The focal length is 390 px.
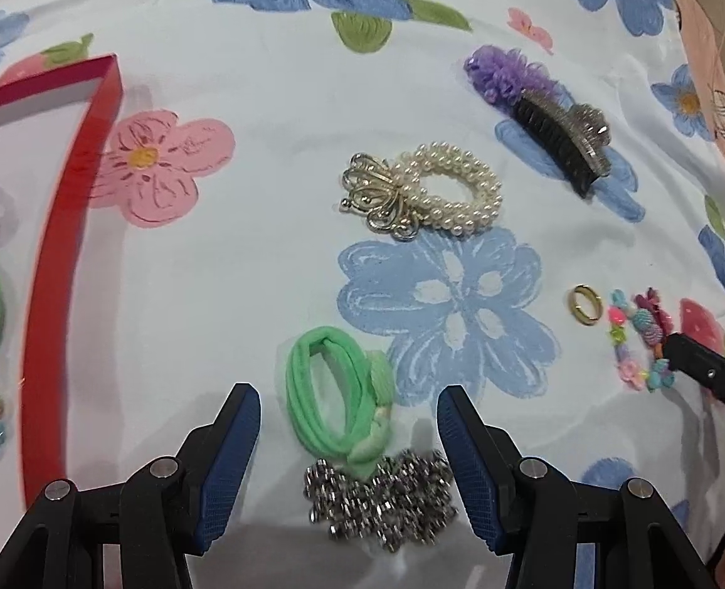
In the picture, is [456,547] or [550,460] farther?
[550,460]

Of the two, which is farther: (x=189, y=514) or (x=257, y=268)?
(x=257, y=268)

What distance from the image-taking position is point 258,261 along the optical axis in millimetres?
153

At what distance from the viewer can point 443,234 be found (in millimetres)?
185

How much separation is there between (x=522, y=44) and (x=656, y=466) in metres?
0.433

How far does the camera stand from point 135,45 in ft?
0.610

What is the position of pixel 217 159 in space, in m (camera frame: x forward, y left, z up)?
(0.170, 0.070, 0.065)

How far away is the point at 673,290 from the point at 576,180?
0.122 meters

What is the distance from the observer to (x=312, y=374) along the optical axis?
13.8 cm

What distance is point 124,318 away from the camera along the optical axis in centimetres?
12.8

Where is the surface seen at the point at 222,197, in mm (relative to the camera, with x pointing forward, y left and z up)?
(162, 62, 44)

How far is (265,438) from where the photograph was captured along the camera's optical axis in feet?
0.407

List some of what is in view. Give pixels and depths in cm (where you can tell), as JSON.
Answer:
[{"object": "green band", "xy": [337, 391]}, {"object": "silver chain", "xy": [386, 500]}, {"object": "cloth", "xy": [266, 146], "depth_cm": 18.0}]

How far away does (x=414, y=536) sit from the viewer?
11.8cm

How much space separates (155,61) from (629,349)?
33.9 centimetres

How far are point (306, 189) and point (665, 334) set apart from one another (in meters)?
0.239

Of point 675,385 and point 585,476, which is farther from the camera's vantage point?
point 675,385

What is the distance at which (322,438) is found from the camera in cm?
12.7
